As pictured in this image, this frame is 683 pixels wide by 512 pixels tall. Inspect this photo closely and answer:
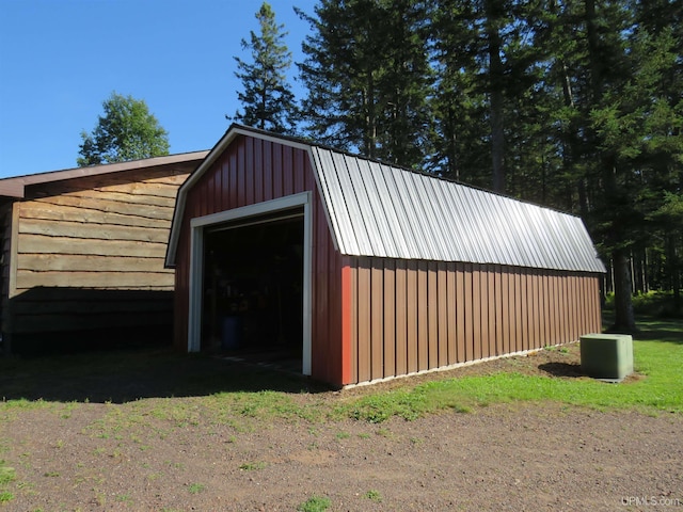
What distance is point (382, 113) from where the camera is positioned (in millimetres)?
24203

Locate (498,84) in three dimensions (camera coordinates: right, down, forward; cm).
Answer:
(580, -631, 1714)

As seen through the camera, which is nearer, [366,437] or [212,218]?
[366,437]

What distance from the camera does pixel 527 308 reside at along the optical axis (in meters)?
9.78

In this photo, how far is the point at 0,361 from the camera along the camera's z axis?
871 cm

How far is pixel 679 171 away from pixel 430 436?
16.2m

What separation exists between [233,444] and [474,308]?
17.5 ft

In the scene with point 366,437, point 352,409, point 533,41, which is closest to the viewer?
point 366,437

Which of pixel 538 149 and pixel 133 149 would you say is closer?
pixel 538 149

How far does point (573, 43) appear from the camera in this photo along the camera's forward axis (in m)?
16.0

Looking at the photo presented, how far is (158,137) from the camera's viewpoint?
1668 inches

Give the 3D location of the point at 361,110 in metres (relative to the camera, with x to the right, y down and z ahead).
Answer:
(1.05, -7.74, 24.72)

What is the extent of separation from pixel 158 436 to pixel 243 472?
1.30 m

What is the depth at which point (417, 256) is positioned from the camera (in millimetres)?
7105

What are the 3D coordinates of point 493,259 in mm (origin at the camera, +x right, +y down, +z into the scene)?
(2864, 70, 8758)

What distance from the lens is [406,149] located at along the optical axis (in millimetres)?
23328

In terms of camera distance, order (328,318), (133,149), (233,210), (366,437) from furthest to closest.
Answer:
(133,149) > (233,210) > (328,318) > (366,437)

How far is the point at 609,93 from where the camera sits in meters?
15.2

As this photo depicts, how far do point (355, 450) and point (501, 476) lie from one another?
1263 millimetres

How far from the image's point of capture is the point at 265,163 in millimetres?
7887

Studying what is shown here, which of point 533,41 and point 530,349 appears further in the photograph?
point 533,41

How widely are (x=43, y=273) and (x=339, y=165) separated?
6.72m

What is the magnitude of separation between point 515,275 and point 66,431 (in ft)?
26.3
